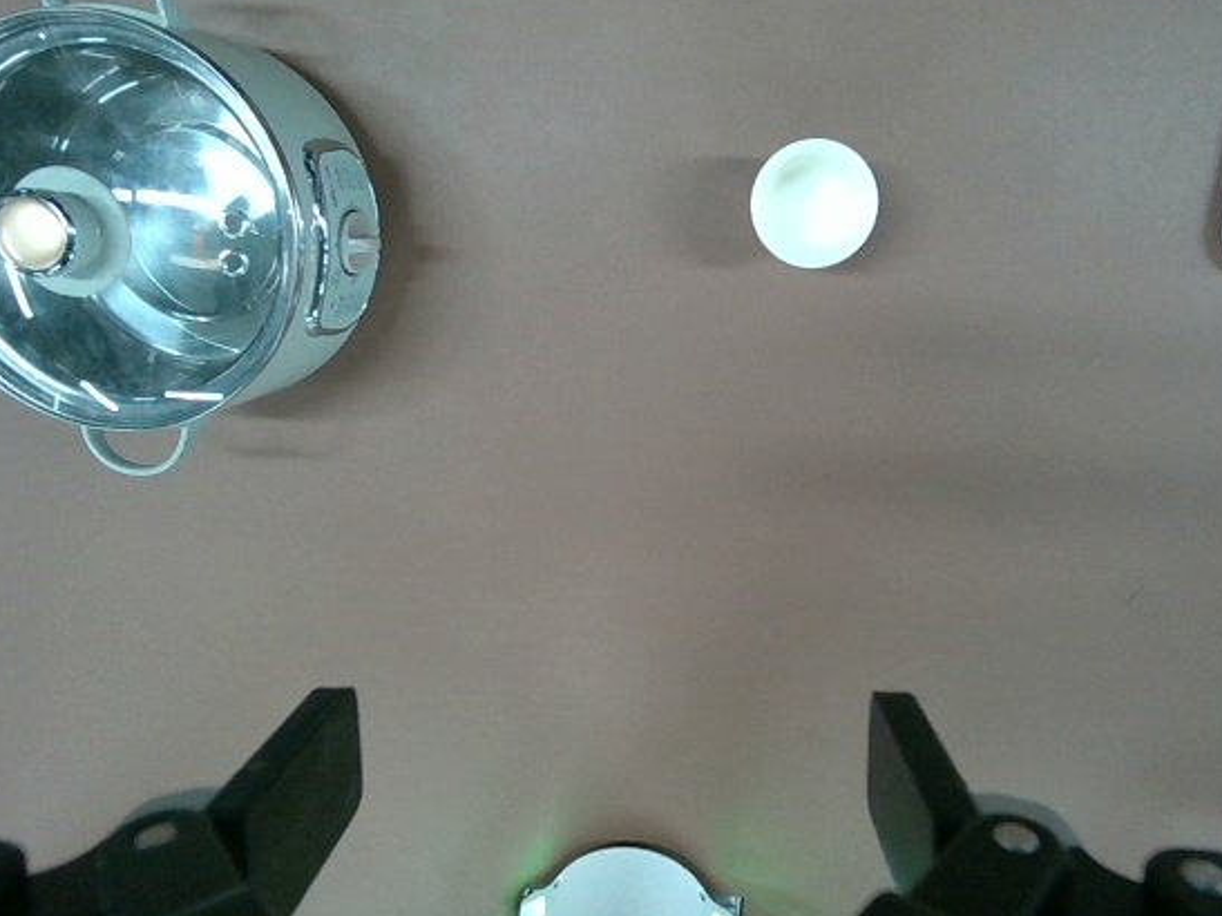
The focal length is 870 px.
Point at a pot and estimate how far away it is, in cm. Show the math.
Location: (161, 211)
Edge pixels: (4, 390), (254, 50)
Size in pixels = sqrt((254 - 4)**2 + (390 - 50)**2) = 422 px
True size ~ 26.1 cm
Depth = focal length * true size / size in pixels = 870 * 26.1 / 422 = 53.8 cm
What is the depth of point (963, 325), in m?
0.623
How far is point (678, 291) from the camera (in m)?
0.627
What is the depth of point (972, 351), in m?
0.627
